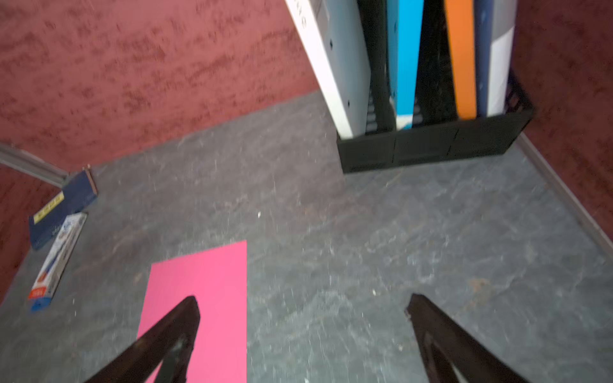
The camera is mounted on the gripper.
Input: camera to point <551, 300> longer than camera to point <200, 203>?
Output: Nope.
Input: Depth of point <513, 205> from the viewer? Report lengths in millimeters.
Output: 306
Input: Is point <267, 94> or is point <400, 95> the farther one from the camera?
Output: point <267, 94>
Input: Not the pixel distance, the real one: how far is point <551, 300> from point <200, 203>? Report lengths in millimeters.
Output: 569
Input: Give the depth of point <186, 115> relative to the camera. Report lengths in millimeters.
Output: 577
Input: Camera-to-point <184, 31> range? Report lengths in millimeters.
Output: 420
